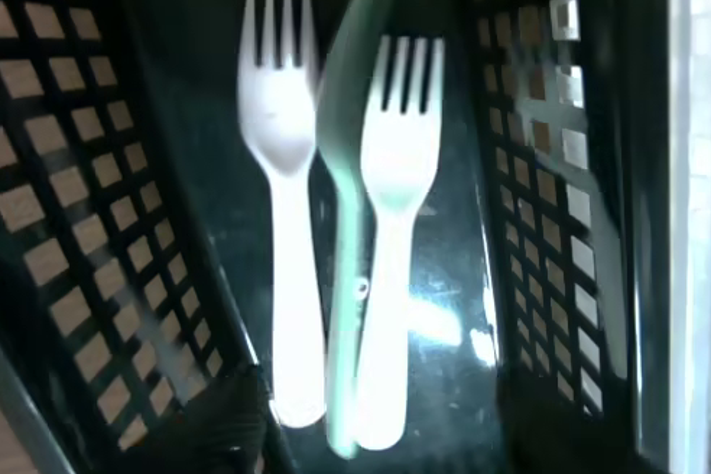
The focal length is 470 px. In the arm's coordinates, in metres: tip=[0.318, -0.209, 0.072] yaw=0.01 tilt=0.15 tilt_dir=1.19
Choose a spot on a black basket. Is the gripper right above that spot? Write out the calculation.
Black basket: pixel (91, 220)
Where the gripper would land: (363, 261)
Error right in the picture ≈ -0.065 m
Error up in the picture ≈ 0.028 m
Picture right, in the arm's axes = (cos(yaw), sin(yaw)) = (cos(0.01), sin(0.01)) = (1.000, 0.010)
Picture up, in the arm's axes = (-sin(yaw), cos(yaw)) = (-0.010, 1.000)
Move = error right × picture right + error up × picture up = -0.065 × (1.000, 0.010) + 0.028 × (-0.010, 1.000) = (-0.065, 0.027) m
Goal = tip + move = (0.318, -0.209) + (-0.065, 0.027) = (0.253, -0.182) m
Length of the move = √((-0.065)² + 0.027²) = 0.070 m
Lined up (within 0.02 m)? 0.070 ≥ 0.02, so no
